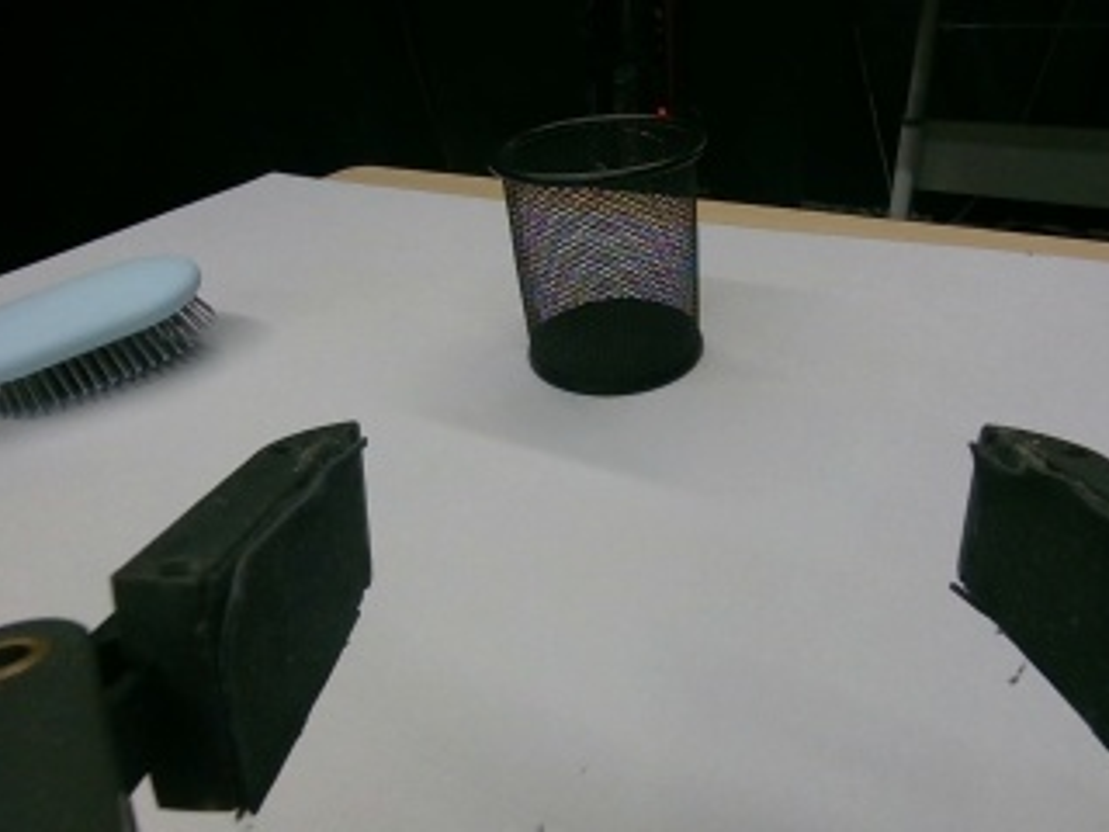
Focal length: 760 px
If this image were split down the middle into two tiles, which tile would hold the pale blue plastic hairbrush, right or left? left
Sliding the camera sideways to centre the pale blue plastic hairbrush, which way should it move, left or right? left
